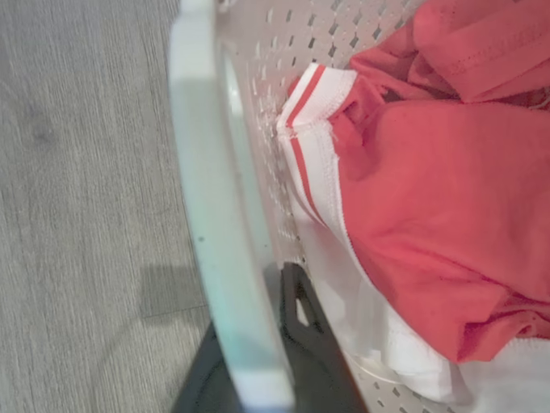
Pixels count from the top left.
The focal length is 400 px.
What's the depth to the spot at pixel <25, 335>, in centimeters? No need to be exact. About 32 cm.
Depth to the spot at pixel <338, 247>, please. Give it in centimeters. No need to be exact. About 17 cm.
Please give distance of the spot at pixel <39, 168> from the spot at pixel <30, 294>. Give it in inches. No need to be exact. About 4 in.
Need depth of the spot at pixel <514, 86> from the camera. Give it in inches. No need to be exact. About 6 in.
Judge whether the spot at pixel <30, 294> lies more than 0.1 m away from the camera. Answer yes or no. Yes.
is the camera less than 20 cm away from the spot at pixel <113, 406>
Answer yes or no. No.
